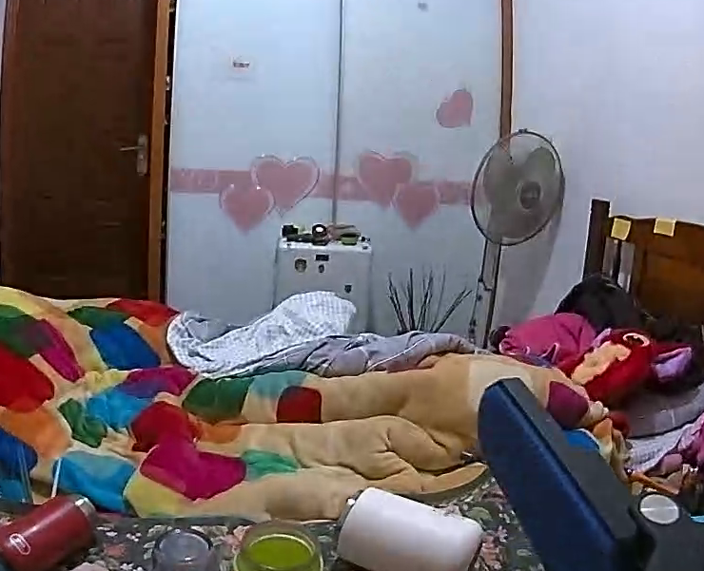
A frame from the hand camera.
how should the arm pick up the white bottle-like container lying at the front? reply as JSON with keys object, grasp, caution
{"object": "white bottle-like container", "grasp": "close the jaws across its round body near the middle", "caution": "it's on its side and may roll, so grip gently and avoid bumping the jar next to it"}
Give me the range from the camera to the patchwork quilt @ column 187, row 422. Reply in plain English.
In this image, the depth of the patchwork quilt @ column 187, row 422 is roughly 0.953m.
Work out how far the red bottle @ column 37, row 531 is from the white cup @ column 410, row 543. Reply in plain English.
The real-world distance between the red bottle @ column 37, row 531 and the white cup @ column 410, row 543 is approximately 0.363m.
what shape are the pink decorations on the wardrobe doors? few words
Heart-shaped
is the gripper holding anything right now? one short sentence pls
No, I can't see anything held by the gripper.
